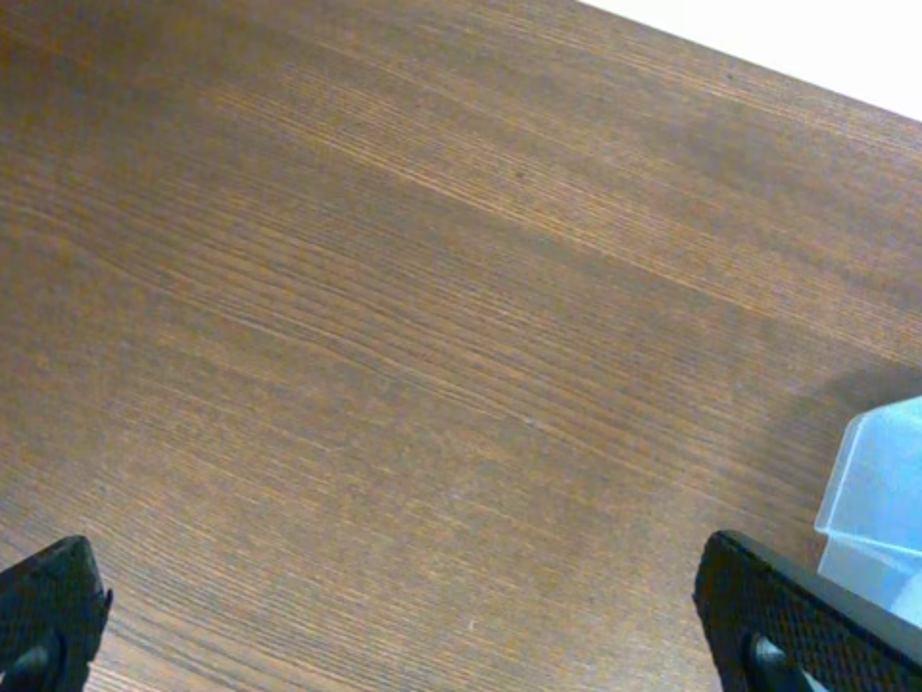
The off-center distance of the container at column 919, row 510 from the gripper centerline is 10.0 in right.
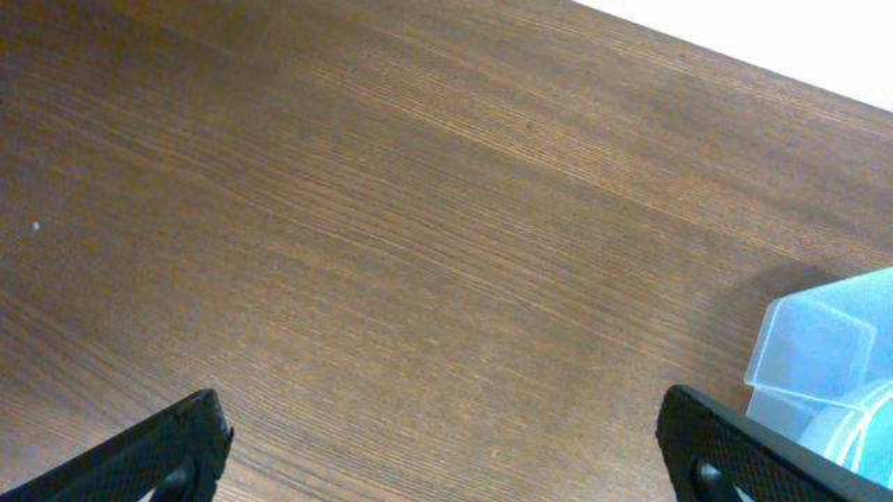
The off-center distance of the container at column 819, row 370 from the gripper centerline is 10.0 in right.
